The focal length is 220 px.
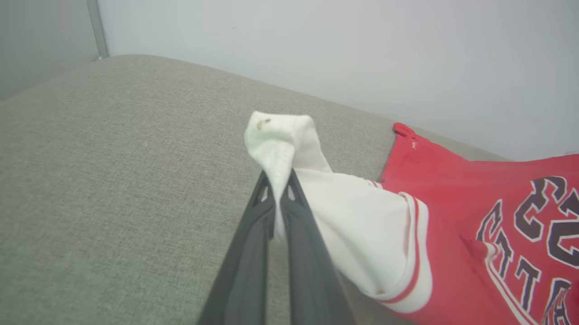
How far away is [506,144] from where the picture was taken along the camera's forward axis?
0.636 meters

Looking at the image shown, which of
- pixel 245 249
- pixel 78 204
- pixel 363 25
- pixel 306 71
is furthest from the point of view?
pixel 306 71

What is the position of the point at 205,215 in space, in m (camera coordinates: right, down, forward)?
(-0.067, 0.048, 0.180)

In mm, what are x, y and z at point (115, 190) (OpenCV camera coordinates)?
(-140, 28, 177)

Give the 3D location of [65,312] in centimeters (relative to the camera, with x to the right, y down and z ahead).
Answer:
(-12.6, 8.9, 11.7)

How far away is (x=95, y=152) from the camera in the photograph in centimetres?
20.1

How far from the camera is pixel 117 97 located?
0.886 feet

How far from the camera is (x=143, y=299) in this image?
5.22 inches

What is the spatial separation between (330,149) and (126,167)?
0.218 metres

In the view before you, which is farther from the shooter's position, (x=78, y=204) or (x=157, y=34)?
(x=157, y=34)

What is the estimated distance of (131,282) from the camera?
0.137 metres

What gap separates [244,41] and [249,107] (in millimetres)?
300

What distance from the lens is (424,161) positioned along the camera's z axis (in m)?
0.309

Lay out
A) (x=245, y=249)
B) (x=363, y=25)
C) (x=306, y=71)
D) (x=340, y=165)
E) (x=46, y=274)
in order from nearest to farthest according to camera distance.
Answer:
1. (x=245, y=249)
2. (x=46, y=274)
3. (x=340, y=165)
4. (x=363, y=25)
5. (x=306, y=71)

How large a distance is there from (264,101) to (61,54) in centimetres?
49.7

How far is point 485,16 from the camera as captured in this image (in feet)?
1.486

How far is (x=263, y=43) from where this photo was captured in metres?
0.529

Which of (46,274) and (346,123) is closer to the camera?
(46,274)

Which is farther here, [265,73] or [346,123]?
[265,73]

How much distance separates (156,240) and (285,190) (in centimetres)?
12.8

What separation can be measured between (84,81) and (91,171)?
0.610 feet

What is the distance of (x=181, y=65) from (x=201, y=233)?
338 millimetres

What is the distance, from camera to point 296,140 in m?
0.090
